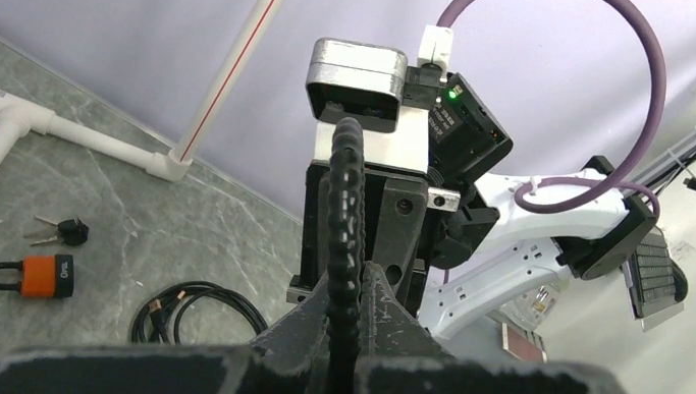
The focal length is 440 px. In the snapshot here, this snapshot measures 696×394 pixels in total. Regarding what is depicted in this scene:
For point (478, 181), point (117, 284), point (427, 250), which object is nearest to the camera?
point (427, 250)

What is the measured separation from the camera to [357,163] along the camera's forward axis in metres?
0.08

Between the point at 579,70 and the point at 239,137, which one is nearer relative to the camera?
the point at 579,70

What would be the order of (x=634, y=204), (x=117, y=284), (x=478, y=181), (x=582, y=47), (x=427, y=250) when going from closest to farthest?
(x=427, y=250) < (x=478, y=181) < (x=634, y=204) < (x=117, y=284) < (x=582, y=47)

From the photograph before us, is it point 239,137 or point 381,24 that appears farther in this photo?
point 239,137

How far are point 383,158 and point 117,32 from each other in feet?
2.15

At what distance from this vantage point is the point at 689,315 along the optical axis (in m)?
1.24

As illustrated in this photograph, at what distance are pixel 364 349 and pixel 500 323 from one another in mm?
1015

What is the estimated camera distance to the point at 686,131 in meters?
0.72

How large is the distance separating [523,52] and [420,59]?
533mm

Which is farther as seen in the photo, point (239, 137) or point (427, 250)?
point (239, 137)

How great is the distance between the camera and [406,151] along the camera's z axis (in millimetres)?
217

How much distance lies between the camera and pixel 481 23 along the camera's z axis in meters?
0.64

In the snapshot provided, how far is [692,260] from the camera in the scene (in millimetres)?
1121

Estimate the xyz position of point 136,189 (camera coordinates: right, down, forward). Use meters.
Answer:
(-0.295, -0.009, 0.635)

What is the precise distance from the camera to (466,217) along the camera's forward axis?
1.142 feet

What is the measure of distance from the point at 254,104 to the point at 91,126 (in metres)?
0.24

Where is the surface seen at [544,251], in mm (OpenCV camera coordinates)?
(233, 65, 503)

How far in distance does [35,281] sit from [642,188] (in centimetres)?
64.2

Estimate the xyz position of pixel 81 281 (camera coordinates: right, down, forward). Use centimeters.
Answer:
(-29.6, 9.5, 50.3)

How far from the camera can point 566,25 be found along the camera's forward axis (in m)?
0.63

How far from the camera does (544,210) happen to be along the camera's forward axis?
1.271ft

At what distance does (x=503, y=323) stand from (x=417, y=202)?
0.90 m
